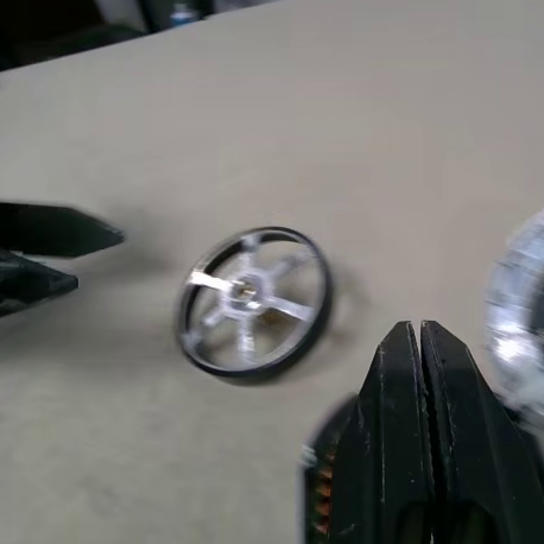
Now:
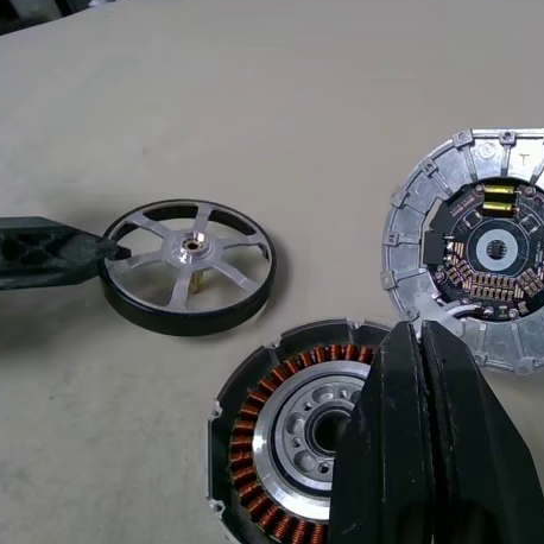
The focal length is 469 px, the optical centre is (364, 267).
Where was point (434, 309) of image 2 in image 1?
[539, 376]
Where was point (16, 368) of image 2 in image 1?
[105, 384]
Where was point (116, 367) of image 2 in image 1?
[203, 395]
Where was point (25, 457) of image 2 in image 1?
[114, 479]
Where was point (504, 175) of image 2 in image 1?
out of view
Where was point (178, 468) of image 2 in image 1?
[265, 512]
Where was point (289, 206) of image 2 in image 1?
[376, 243]
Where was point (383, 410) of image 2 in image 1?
on the gripper
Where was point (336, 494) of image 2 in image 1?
on the gripper
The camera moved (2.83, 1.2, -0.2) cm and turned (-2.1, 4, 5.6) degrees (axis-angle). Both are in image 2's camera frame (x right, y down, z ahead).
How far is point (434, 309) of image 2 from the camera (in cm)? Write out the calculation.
In image 1: (539, 376)
Lens distortion: small
Corrected for the turn = (539, 376) rotated by (2.1, -4, -5.6) degrees = (510, 340)
Parallax in x = 510 − 434 = 76 px
Pixels from centre = 510 − 364 = 146 px
Depth = (focal length × move right − pixels from centre × move ahead) / parallax = (469 × 2.83 − 146 × (-0.2)) / 76 = (1327.27 − (-29.2)) / 76 = 1356.47 / 76 = 17.8 cm
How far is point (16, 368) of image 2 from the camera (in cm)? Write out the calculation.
In image 1: (105, 384)
Lens distortion: too large to triangulate
Depth ≈ 20.2 cm
